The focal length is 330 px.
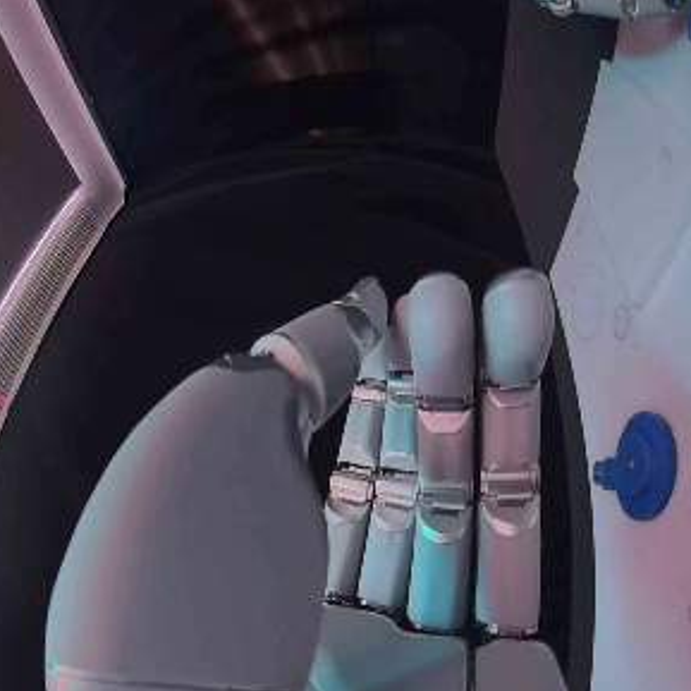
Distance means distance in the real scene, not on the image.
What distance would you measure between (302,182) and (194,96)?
0.733 m

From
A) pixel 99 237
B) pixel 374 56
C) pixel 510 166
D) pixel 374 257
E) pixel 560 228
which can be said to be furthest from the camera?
pixel 99 237

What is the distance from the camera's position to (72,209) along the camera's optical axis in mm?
1165

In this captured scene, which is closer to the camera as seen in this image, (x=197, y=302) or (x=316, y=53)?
(x=197, y=302)

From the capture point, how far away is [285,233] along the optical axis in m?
0.848

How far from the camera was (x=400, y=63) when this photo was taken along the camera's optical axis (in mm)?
983

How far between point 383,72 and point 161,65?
95.3 cm

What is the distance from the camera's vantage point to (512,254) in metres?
0.646

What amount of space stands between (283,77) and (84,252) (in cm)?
110.5

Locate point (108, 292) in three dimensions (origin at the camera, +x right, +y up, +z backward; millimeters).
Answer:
(-859, 190, -993)

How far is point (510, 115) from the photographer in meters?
0.544

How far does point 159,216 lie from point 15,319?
0.717m

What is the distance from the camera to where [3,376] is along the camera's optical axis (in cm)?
82.4

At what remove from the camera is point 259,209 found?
3.108ft

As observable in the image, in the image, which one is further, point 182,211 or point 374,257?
point 182,211

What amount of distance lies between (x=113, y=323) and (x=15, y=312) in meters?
0.595

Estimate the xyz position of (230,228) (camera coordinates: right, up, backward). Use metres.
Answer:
(-0.341, 0.297, -0.938)

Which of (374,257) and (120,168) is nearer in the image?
(374,257)

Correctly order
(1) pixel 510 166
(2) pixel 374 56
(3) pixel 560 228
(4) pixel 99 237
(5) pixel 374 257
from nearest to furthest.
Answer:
(3) pixel 560 228 < (1) pixel 510 166 < (5) pixel 374 257 < (2) pixel 374 56 < (4) pixel 99 237

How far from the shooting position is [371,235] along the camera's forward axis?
0.761m

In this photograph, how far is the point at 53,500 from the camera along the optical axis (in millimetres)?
614

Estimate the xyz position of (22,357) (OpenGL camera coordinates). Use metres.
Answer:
(-1.315, 0.024, -0.909)

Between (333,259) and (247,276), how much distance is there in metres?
0.228
